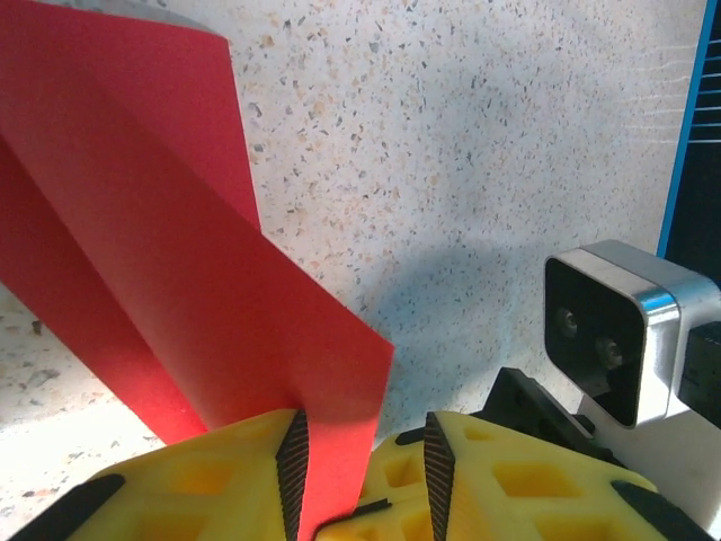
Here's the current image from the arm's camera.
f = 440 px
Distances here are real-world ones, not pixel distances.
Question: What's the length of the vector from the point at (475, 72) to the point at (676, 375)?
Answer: 5.7 inches

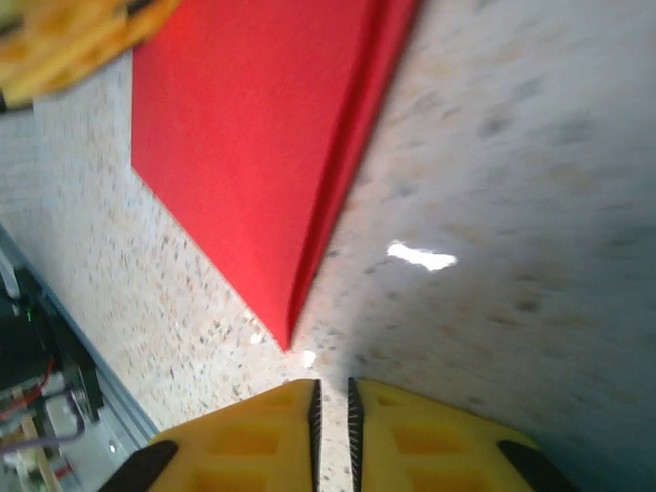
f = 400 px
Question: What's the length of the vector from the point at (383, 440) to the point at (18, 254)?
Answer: 20.3 inches

